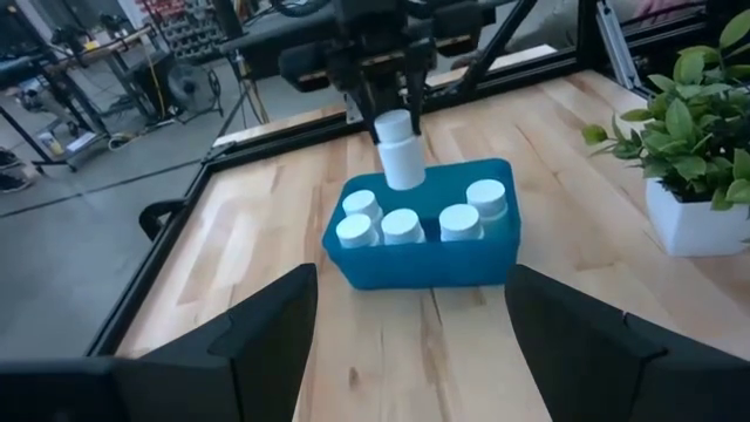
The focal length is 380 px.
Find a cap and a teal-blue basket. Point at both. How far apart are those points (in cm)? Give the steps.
Cap: at (485, 192), depth ≈ 35.5 cm
Teal-blue basket: at (472, 263), depth ≈ 34.0 cm
Gap in the image plane ≈ 6.6 cm
Depth gap = 35.5 − 34.0 = 1.5 cm
Total distance = √(gap in the image plane² + depth gap²) = √(6.6² + 1.5²) = 6.8 cm
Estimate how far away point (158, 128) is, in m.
3.652
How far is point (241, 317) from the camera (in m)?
0.072
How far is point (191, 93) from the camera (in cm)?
342.7
